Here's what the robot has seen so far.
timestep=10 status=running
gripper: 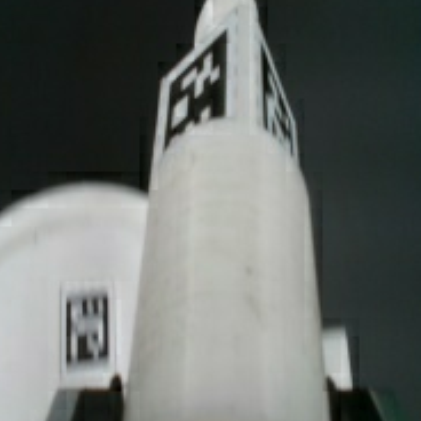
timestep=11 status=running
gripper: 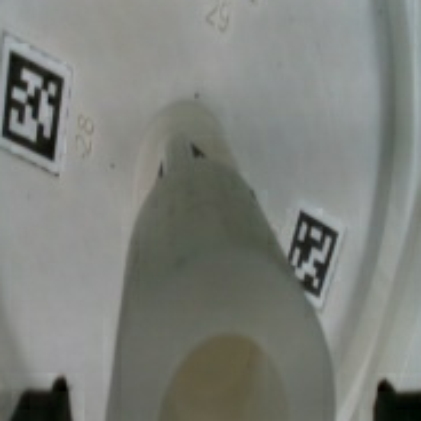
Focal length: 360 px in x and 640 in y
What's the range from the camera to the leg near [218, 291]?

about 64 millimetres

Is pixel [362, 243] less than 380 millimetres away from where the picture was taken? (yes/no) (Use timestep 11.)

yes

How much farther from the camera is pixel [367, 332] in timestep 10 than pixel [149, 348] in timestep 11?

146 millimetres

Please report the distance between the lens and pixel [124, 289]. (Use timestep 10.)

about 180 millimetres

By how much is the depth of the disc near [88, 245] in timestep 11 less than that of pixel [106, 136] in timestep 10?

40 millimetres

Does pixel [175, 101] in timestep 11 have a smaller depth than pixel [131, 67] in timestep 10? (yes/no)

yes

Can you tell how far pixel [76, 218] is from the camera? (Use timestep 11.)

about 154 millimetres

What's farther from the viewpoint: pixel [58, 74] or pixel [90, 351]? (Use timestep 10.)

pixel [58, 74]

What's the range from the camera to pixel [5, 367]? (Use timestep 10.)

about 162 millimetres

